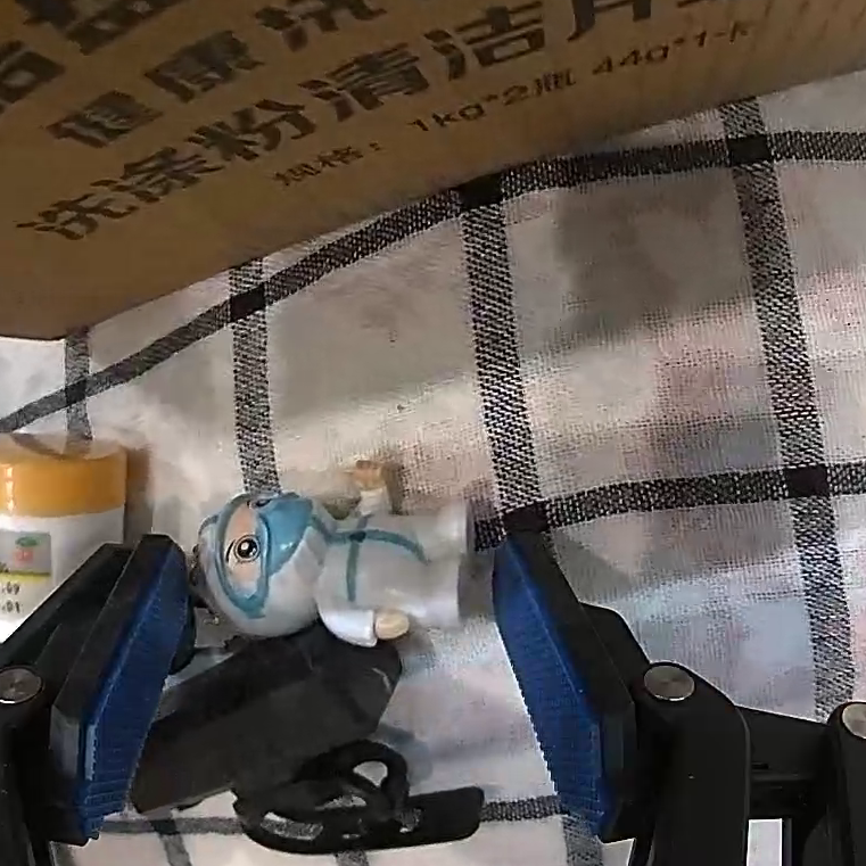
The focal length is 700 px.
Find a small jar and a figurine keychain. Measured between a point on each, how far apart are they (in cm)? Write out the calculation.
Small jar: at (36, 501), depth: about 12.5 cm
Figurine keychain: at (282, 568), depth: about 11.3 cm
Gap in the image plane: about 4.9 cm
Depth gap = 12.5 - 11.3 = 1.2 cm
Total distance = sqrt(gap in the image plane^2 + depth gap^2) = sqrt(4.9^2 + 1.2^2) = 5.0 cm
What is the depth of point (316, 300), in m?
0.139
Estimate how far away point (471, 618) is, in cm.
12.5
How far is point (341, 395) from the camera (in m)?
0.136
